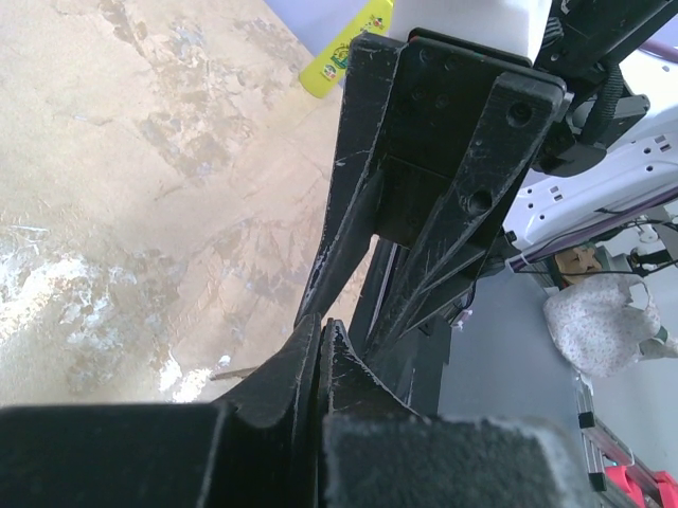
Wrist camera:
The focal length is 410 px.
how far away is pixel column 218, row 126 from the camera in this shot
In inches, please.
18
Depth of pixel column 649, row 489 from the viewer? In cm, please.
82
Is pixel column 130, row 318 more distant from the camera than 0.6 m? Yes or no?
No
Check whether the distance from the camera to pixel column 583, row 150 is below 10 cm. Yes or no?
No
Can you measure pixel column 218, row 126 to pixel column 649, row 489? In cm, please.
103
